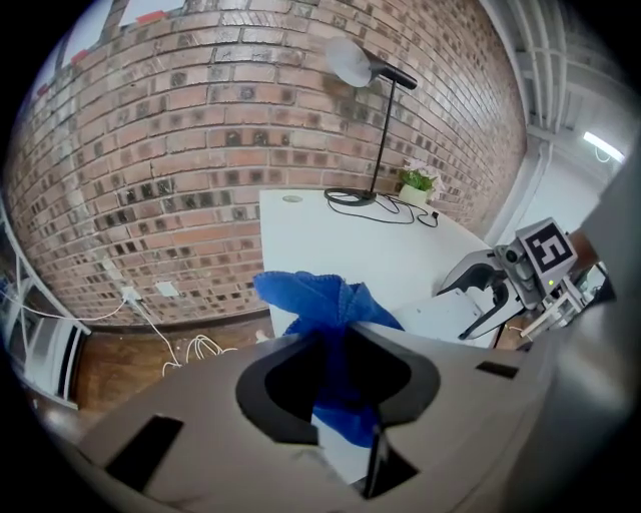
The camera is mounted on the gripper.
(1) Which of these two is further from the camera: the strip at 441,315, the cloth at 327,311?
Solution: The strip
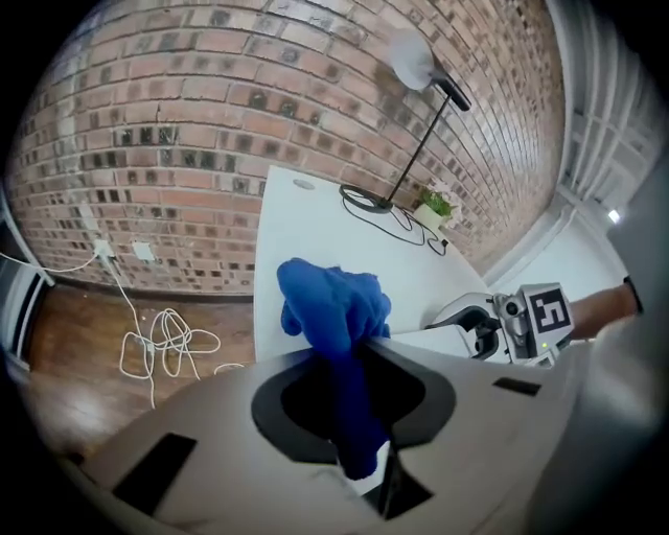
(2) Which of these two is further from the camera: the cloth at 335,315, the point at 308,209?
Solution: The point at 308,209
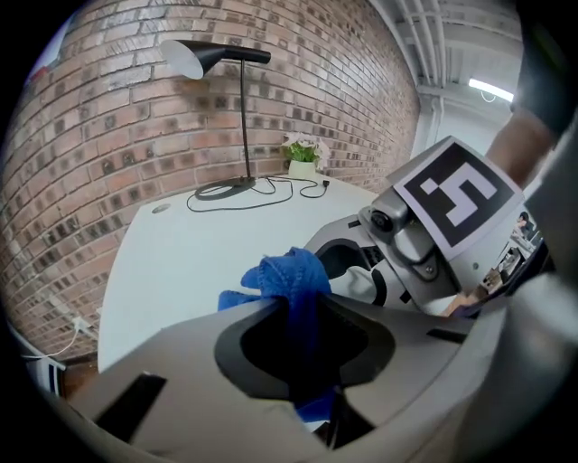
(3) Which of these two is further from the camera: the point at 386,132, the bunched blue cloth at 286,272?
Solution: The point at 386,132
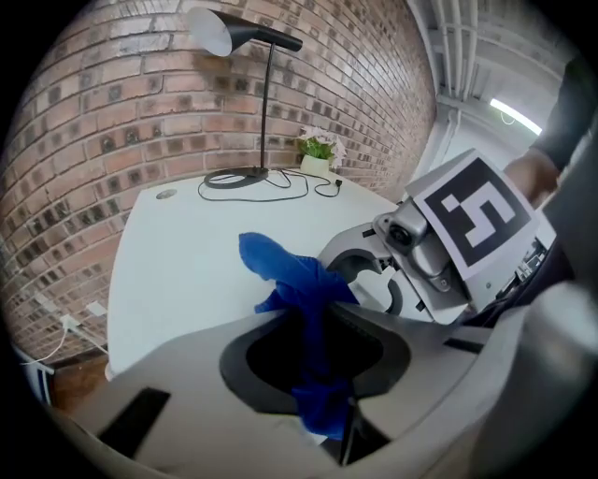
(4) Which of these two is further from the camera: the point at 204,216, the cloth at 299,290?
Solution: The point at 204,216
